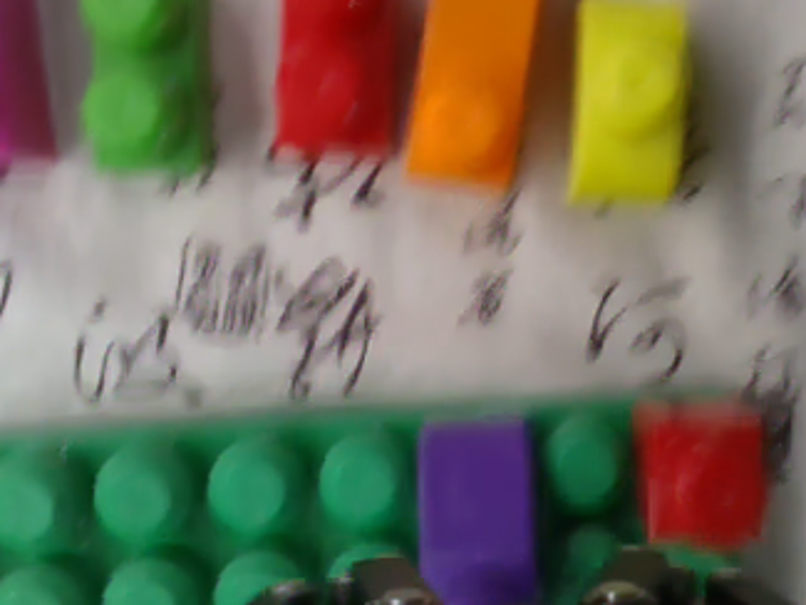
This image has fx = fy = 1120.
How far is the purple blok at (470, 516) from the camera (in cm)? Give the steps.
True size ≈ 3.1 cm
Edges: (421, 518), (535, 515)
Size in pixels = √((535 - 421)² + (518 - 515)²) = 114 px
Depth = focal length × true size / size in pixels = 1120 × 3.1 / 114 = 30.5 cm
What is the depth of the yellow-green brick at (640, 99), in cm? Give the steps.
True size ≈ 3.1 cm
Edges: (576, 96), (685, 102)
Size in pixels = √((685 - 576)² + (102 - 96)²) = 109 px
Depth = focal length × true size / size in pixels = 1120 × 3.1 / 109 = 31.9 cm
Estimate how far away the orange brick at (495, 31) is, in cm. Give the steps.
True size ≈ 3.0 cm
Edges: (428, 21), (533, 37)
Size in pixels = √((533 - 428)² + (37 - 21)²) = 106 px
Depth = focal length × true size / size in pixels = 1120 × 3.0 / 106 = 31.7 cm
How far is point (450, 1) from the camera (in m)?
0.320
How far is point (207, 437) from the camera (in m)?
0.332
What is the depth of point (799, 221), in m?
0.363
